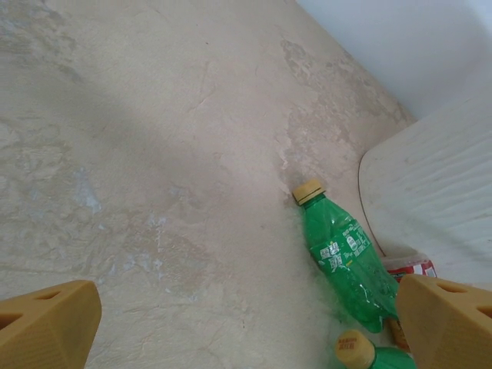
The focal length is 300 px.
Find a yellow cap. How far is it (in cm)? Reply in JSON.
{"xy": [311, 188], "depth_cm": 31.3}
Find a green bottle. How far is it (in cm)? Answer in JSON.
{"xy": [340, 247], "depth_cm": 28.9}
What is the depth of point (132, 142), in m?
0.242
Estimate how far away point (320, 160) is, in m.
0.389
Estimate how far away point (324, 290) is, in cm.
30.7
